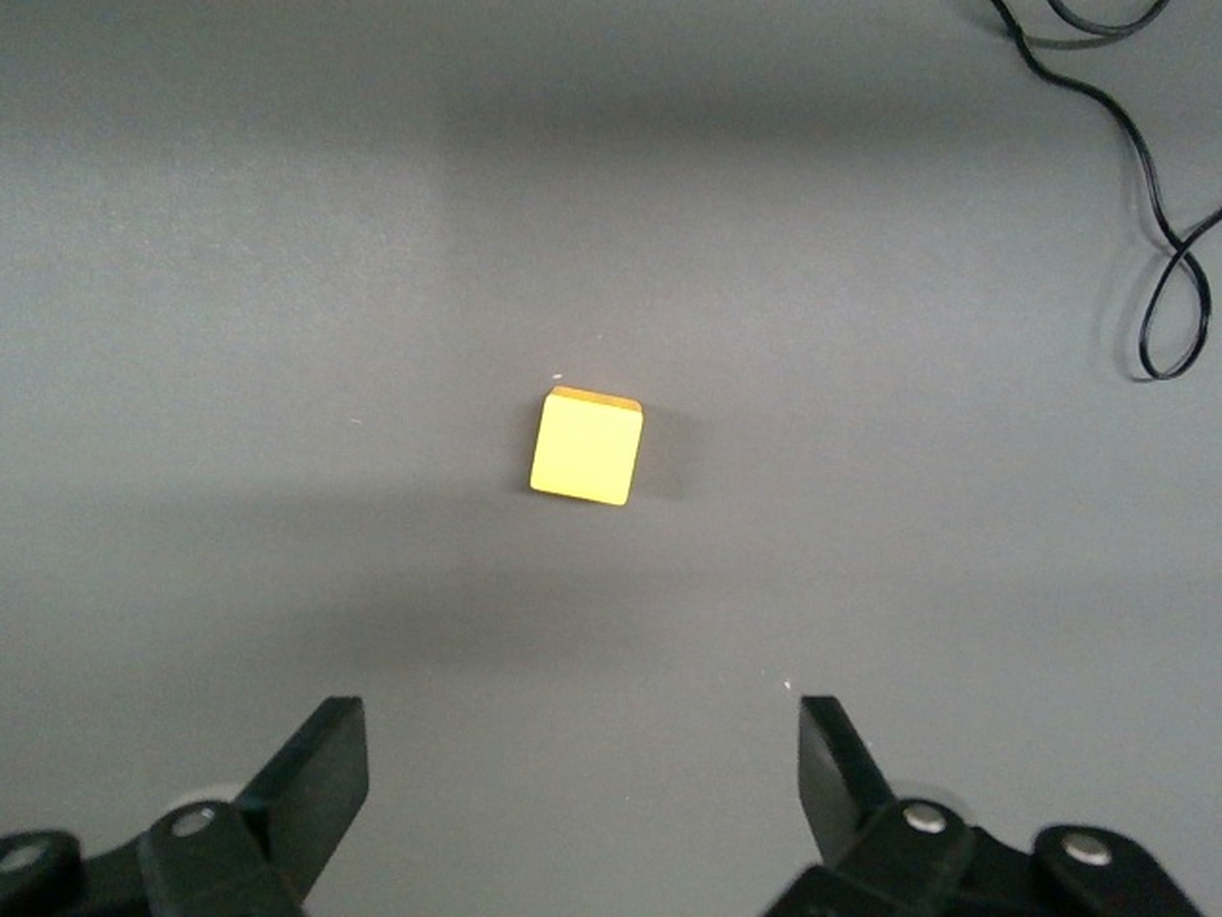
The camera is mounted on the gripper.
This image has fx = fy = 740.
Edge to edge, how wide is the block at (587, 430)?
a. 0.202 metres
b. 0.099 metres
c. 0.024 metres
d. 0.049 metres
d
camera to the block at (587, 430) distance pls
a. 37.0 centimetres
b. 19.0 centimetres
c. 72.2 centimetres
a
